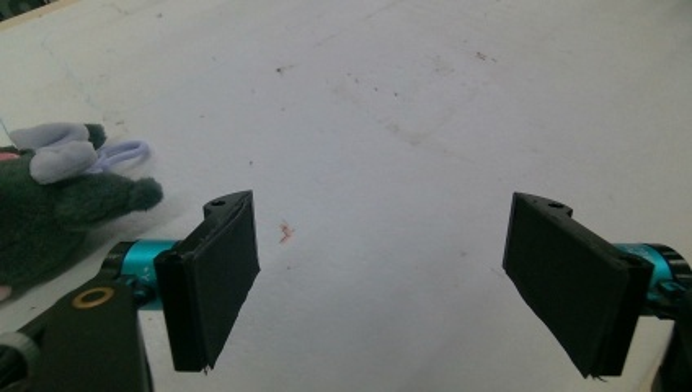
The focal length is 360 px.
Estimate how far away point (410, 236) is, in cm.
17.4
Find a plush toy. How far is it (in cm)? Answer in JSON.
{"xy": [64, 195], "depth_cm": 15.1}
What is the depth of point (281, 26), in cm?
29.2
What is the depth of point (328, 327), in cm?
15.1
